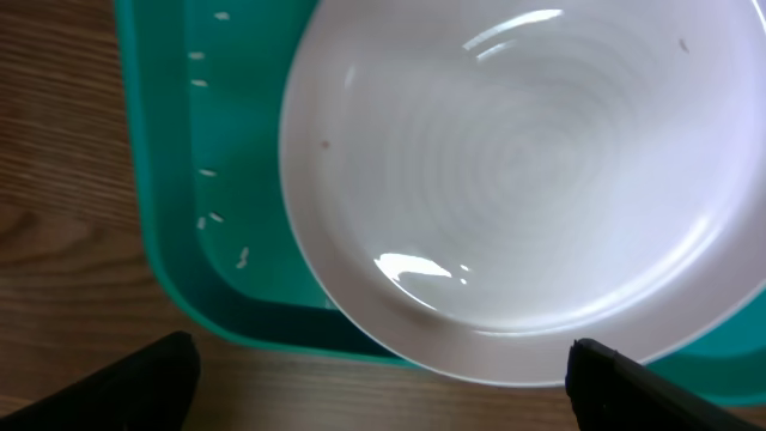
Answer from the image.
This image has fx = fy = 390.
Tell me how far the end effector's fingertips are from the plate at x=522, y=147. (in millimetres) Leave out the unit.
95
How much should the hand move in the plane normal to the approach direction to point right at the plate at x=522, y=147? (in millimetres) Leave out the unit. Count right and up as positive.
[53, 31]
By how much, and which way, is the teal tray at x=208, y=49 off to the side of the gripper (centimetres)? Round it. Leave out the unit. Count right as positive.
-6
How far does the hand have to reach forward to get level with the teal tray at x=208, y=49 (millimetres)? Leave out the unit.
81
